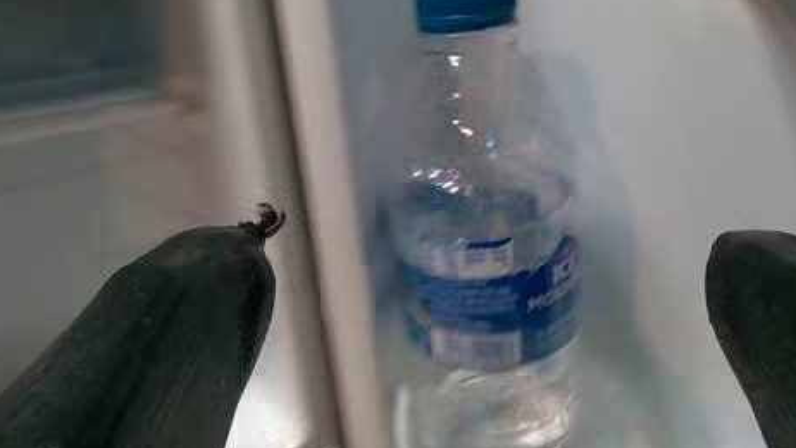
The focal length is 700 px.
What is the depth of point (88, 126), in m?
0.421
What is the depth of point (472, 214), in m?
0.204
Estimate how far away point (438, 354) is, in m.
0.230
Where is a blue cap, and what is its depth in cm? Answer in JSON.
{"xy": [455, 6], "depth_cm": 19.0}
